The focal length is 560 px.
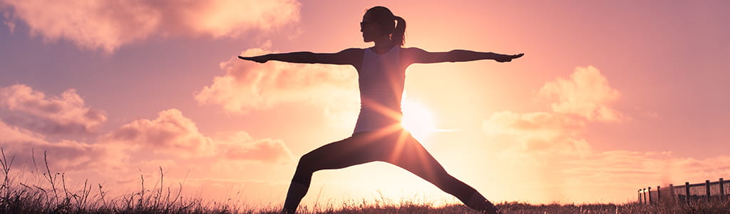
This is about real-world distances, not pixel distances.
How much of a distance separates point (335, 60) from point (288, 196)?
1402 millimetres

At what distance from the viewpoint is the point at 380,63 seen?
17.5ft

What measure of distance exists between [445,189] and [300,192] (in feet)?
4.43

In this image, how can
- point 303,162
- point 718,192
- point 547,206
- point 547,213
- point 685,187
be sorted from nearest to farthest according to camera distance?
1. point 303,162
2. point 547,213
3. point 547,206
4. point 718,192
5. point 685,187

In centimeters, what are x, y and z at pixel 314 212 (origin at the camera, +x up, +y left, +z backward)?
(-146, 70, -780)

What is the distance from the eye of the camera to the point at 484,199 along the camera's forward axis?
538cm

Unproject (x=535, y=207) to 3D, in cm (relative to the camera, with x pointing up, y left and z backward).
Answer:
(-252, -428, -1417)

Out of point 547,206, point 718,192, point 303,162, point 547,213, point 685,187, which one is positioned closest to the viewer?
point 303,162

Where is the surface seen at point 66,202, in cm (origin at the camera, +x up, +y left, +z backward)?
(-97, 302, -570)

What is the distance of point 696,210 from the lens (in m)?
7.59

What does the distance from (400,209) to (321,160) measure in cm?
307

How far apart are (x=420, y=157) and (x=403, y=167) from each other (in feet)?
0.61

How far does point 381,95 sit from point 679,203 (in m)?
6.61

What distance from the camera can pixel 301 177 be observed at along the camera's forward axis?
16.7ft

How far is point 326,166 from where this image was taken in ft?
16.7

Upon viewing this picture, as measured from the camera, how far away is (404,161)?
5.19 m

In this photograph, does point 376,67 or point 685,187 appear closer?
point 376,67

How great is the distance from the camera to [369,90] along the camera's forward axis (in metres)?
5.23

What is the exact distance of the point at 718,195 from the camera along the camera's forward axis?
23.2m

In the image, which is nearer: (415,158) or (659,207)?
(415,158)

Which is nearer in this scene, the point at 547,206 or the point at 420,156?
the point at 420,156

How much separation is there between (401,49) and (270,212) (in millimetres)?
4169

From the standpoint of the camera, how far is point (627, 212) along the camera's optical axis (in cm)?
802
